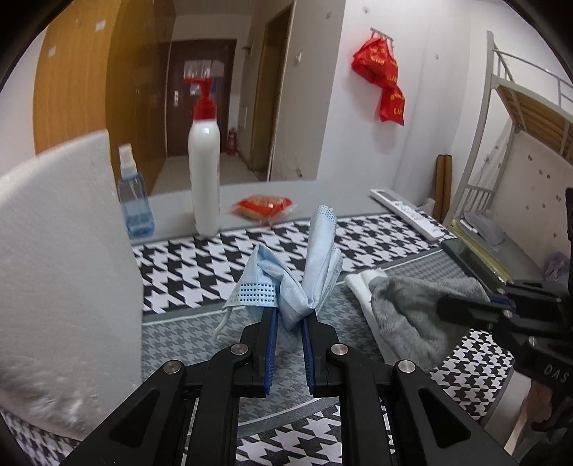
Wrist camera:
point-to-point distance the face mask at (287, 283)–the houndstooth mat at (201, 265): 158 millimeters
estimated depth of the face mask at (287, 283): 111 millimeters
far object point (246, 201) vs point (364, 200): point (364, 200)
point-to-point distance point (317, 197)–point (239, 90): 3513 millimeters
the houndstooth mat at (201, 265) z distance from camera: 235 millimeters
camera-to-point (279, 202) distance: 320 millimeters
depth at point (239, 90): 2801 millimeters
